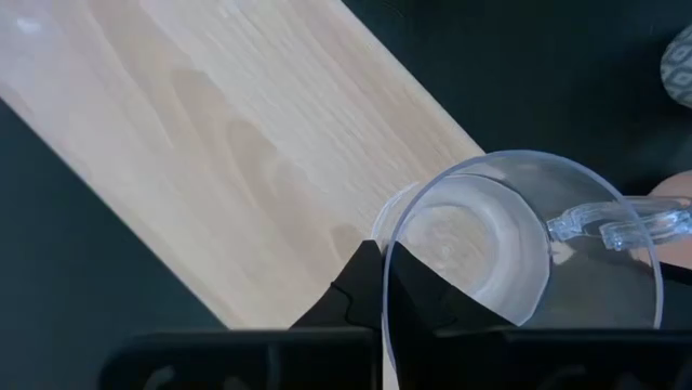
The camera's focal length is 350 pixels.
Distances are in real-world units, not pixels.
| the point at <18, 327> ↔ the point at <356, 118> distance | 31.7 cm. |
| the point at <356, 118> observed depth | 22.4 cm. |
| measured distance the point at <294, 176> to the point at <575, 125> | 21.7 cm. |
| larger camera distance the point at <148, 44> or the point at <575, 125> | The point at <575, 125>. |
